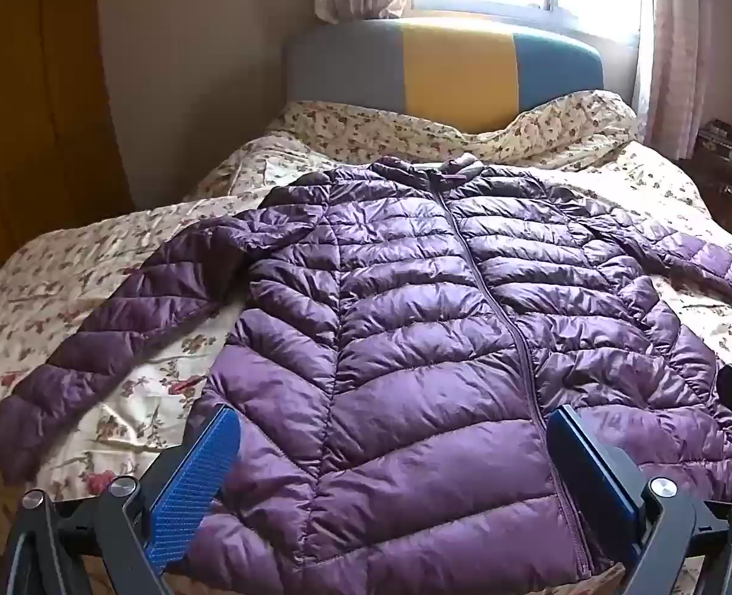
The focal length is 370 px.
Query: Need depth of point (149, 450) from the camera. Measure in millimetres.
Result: It's 232 millimetres away.
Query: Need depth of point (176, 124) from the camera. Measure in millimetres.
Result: It's 1372 millimetres away.
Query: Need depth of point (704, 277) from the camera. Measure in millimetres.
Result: It's 358 millimetres away.
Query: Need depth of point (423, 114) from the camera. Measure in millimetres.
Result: It's 1072 millimetres away.
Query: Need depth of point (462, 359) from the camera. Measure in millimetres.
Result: It's 269 millimetres away.
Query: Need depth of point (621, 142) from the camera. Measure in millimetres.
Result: It's 993 millimetres away.
